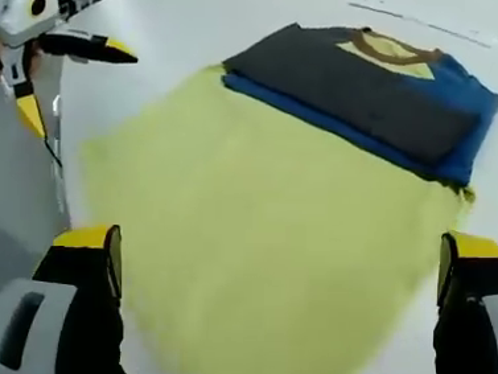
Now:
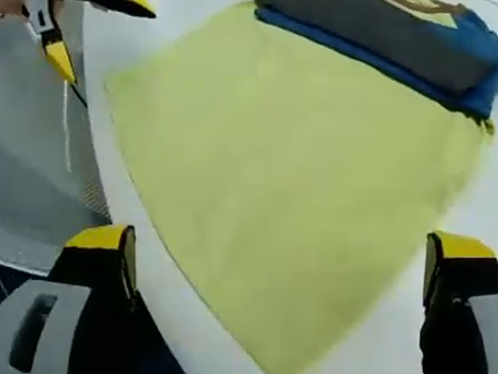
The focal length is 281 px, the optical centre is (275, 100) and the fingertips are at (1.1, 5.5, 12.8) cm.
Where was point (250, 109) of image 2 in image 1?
[216, 189]
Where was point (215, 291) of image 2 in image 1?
[198, 357]
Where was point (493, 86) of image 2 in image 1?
[473, 145]
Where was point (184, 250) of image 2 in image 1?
[164, 321]
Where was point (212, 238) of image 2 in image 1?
[186, 315]
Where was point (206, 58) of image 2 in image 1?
[174, 131]
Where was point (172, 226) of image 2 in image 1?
[150, 299]
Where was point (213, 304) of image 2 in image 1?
[196, 370]
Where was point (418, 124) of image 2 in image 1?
[389, 202]
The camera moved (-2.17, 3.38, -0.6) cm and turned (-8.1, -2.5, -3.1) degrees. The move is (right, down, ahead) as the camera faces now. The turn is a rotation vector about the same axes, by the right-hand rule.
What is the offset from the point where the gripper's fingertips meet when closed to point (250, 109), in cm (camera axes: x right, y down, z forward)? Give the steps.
Same point in image 1: (216, 189)
Lens distortion: too large to triangulate
Depth by eye ≈ 24.2 cm
Right of the camera = (x − centre x) × depth / focal length = (250 − 275) × 24.2 / 281 = -2.2 cm
Down from the camera = (y − centre y) × depth / focal length = (109 − 100) × 24.2 / 281 = 0.8 cm
From the fingertips = (right, down, depth) − fingertips = (-2.2, 0.8, 24.2) − (1.1, 5.5, 12.8) = (-3.3, -4.7, 11.4) cm
If I closed now, would that point be between the fingertips? no
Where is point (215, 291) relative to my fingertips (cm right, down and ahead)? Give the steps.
Same point in image 1: (198, 357)
Lens distortion: too large to triangulate
Depth by eye ≈ 14.1 cm
Right of the camera ≈ -3.7 cm
Down from the camera ≈ 11.8 cm
From the fingertips = (right, down, depth) − fingertips = (-3.7, 11.8, 14.1) − (1.1, 5.5, 12.8) = (-4.8, 6.3, 1.3) cm
If I closed now, would that point be between the fingertips? no
